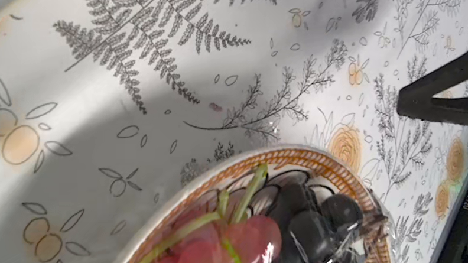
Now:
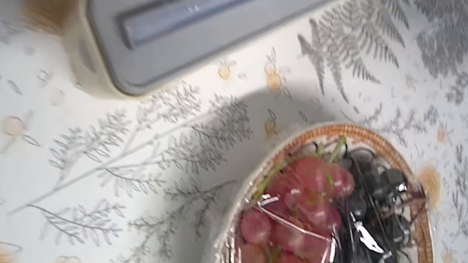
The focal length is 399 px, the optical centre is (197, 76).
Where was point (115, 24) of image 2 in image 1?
out of view
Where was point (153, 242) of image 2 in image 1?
out of view
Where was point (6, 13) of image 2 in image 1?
out of view
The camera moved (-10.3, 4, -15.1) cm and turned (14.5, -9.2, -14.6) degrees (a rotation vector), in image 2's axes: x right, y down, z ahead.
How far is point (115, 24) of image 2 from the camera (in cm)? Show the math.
Match in image 1: out of view, so can't triangulate
Depth ≈ 17.4 cm
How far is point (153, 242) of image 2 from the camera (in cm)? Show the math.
Match in image 1: out of view, so can't triangulate
Depth ≈ 24.0 cm
